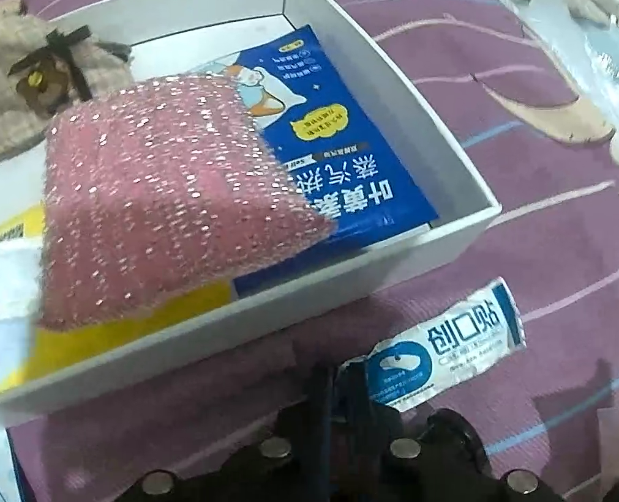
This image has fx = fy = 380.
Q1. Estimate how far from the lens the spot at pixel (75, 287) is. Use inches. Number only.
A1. 3.2

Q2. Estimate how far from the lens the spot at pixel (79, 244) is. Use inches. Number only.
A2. 3.4

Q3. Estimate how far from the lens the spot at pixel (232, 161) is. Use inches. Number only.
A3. 4.0

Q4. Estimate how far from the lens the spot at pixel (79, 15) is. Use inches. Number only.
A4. 5.8

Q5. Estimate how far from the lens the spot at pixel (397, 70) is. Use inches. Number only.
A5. 5.3

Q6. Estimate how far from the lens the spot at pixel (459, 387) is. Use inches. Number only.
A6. 4.5

